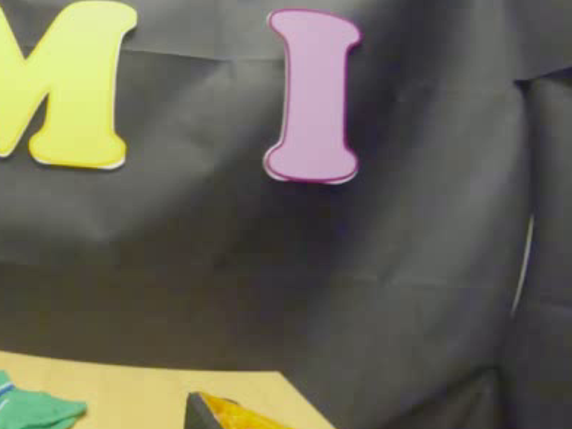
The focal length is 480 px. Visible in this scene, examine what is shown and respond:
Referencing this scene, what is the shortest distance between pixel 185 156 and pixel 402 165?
35.9 cm

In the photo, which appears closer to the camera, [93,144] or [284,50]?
[93,144]

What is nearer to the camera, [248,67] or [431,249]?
[248,67]

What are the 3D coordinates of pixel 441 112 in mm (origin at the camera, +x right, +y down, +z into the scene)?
(295, -190, 786)

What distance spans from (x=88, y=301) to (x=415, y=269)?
20.94 inches

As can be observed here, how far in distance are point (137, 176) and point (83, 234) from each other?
12.5cm

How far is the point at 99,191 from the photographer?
2.070ft

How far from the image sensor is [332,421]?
2.465ft

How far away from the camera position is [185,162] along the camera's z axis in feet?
2.17

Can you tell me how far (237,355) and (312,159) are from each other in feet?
1.21

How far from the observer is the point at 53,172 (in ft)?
2.01

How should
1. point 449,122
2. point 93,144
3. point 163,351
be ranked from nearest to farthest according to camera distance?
point 93,144 < point 163,351 < point 449,122

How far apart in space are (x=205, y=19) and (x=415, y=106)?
0.39 m

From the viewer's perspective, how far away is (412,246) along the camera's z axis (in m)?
0.76

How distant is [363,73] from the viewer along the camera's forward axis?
74.0 centimetres

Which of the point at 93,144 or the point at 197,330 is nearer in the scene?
the point at 93,144

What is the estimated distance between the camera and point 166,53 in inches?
26.33

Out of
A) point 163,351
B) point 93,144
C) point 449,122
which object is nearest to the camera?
point 93,144

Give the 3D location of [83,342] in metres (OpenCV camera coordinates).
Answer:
(-0.303, 0.235, 0.657)

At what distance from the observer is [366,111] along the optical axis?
2.421 feet

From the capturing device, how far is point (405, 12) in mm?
782

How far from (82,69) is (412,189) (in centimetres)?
57.6

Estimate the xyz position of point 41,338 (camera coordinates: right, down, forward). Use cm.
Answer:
(-36.7, 23.0, 63.4)
